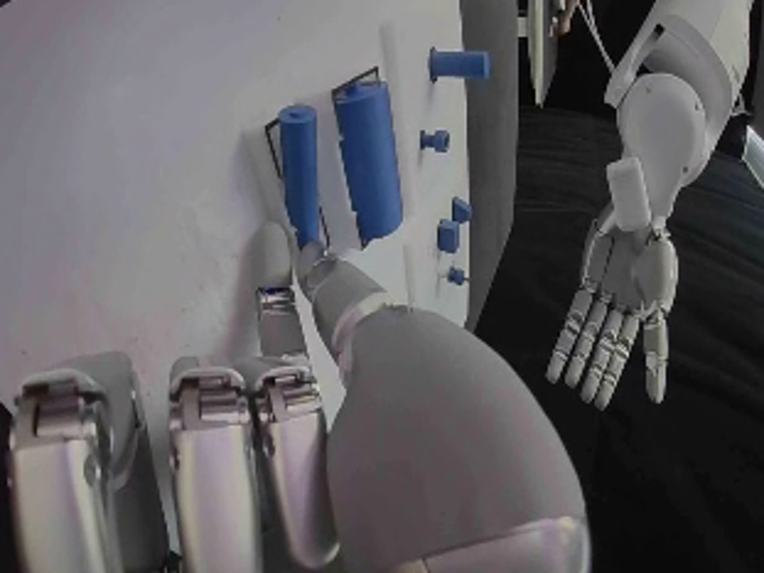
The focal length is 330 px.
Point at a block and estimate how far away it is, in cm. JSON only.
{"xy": [364, 161], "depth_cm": 14.2}
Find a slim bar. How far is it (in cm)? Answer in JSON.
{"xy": [298, 175], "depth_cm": 12.2}
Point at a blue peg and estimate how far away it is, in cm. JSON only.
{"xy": [463, 62], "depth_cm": 19.8}
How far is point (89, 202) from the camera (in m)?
0.08
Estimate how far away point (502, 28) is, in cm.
40.9
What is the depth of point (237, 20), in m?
0.10
